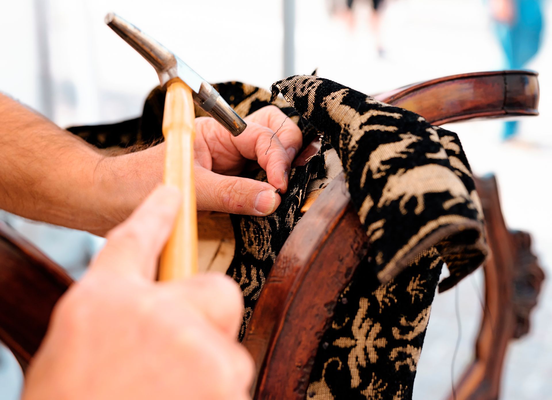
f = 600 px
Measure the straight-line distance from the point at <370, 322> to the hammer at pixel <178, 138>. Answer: 196 mm
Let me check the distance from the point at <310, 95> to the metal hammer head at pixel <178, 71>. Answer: 101 mm
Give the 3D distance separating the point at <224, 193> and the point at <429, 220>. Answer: 202 mm
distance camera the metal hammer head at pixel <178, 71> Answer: 427 mm
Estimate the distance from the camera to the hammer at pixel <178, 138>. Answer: 370 mm
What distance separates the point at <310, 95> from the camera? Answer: 459 mm
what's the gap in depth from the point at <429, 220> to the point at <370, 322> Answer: 81 mm
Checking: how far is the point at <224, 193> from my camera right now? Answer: 510 mm
